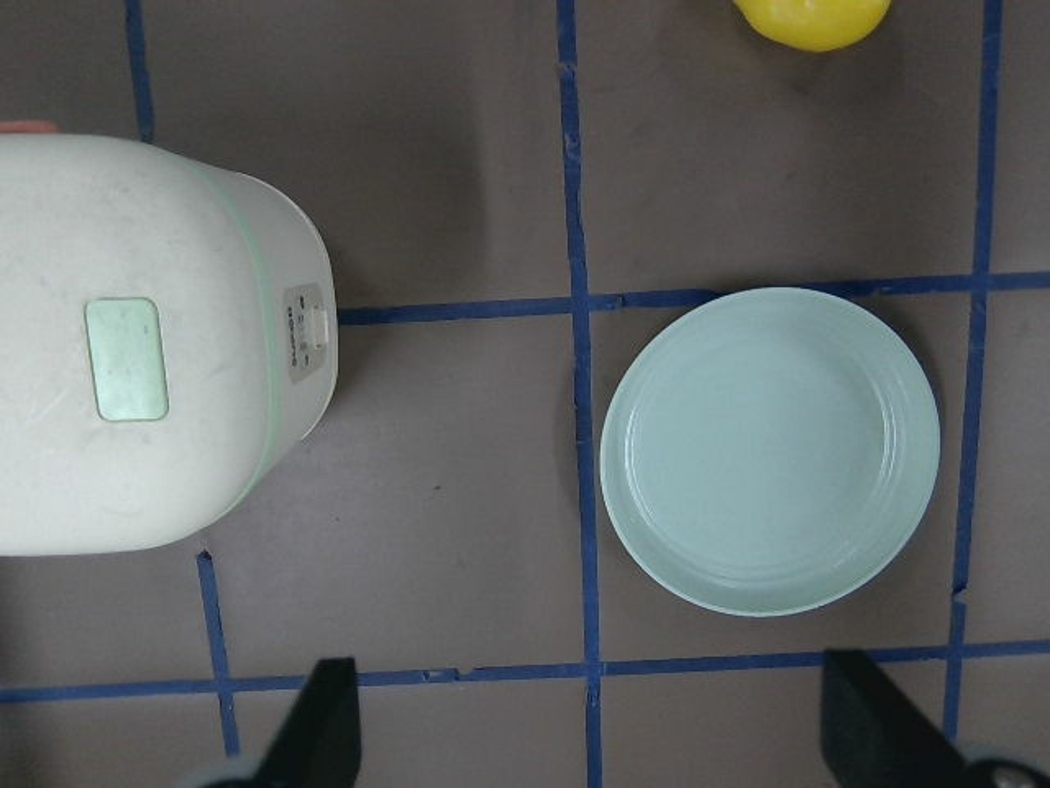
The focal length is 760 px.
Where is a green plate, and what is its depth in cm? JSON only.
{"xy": [771, 435], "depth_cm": 46.2}
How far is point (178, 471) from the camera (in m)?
0.29
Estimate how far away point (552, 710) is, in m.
0.51
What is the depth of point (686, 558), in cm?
47.2
